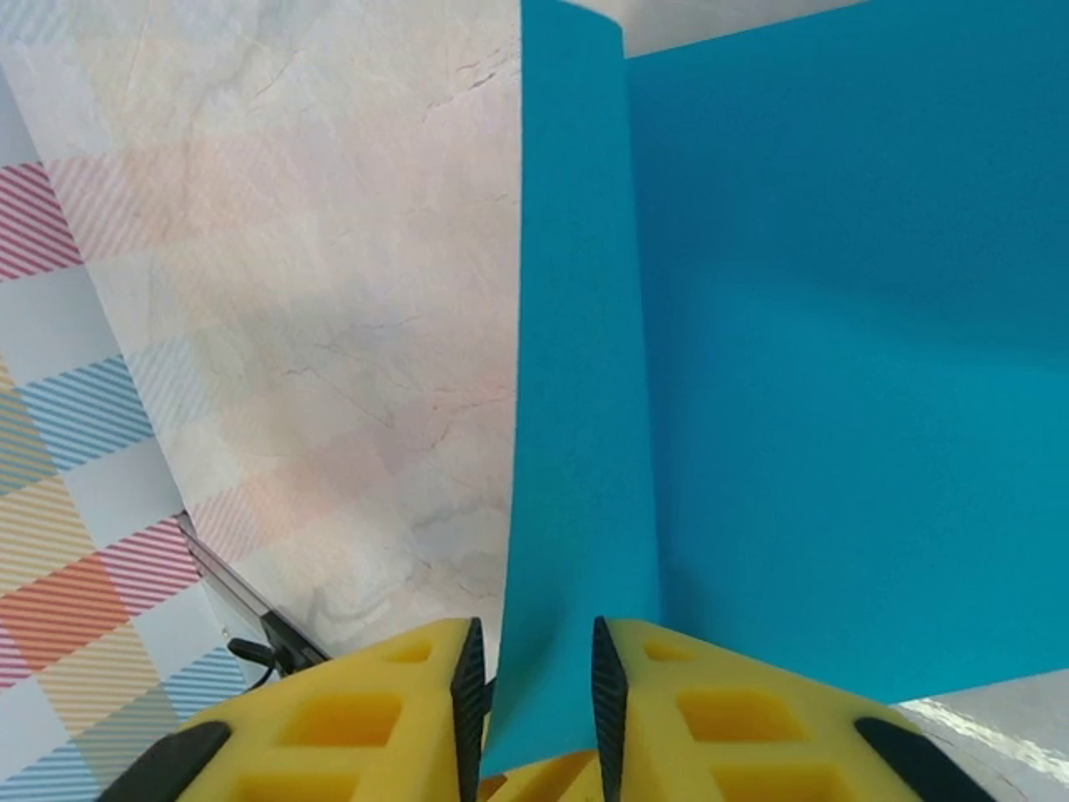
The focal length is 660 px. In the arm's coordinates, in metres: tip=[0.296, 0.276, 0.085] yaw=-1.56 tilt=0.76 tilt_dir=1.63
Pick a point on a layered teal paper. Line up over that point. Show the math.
Layered teal paper: pixel (847, 192)
Where the gripper would land: (775, 443)
Gap right in the picture ≈ 0.005 m
Gap up in the picture ≈ 0.053 m
Picture right, in the arm's axes = (cos(yaw), sin(yaw)) = (cos(-1.56), sin(-1.56)) = (0.011, -1.000)
Picture up, in the arm's axes = (-sin(yaw), cos(yaw)) = (1.000, 0.011)
Move = gap right * picture right + gap up * picture up = 0.005 * (0.011, -1.000) + 0.053 * (1.000, 0.011) = (0.053, -0.004) m
Target = tip + move = (0.296, 0.276) + (0.053, -0.004) = (0.349, 0.272) m
Length of the move = sqrt(0.053^2 + (-0.004)^2) = 0.053 m
Lined up already (within 0.02 m)? 0.053 >= 0.02, so no
